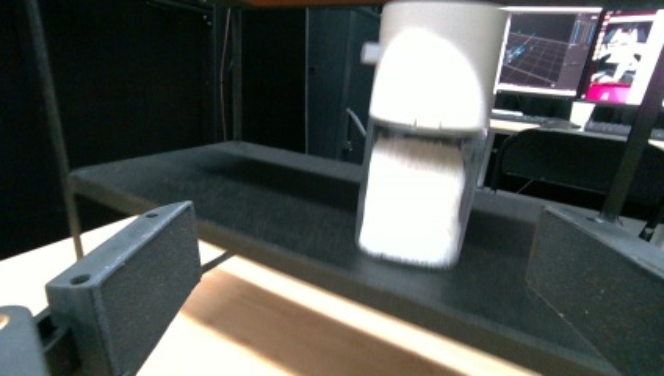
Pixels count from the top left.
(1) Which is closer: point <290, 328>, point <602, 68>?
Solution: point <290, 328>
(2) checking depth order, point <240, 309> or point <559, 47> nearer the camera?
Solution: point <240, 309>
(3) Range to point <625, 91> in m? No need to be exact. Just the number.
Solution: 1.3
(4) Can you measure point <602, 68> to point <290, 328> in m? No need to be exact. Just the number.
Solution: 1.6
